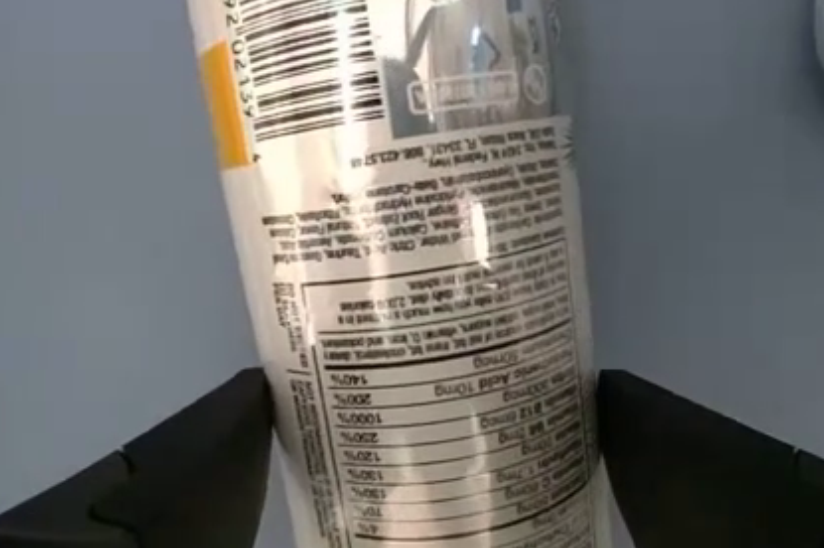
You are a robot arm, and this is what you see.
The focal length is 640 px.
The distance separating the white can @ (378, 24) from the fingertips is 0.06 metres.
